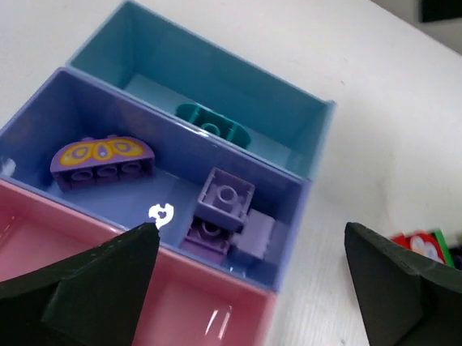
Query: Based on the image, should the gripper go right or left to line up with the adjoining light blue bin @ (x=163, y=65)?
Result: Left.
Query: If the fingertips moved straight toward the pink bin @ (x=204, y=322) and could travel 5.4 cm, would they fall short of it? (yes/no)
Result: Yes.
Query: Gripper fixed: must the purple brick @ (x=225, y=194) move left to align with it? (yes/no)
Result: No.
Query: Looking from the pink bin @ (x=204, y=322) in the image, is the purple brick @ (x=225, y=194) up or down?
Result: Up.
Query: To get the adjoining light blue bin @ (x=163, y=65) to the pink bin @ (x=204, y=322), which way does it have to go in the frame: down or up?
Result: Down.
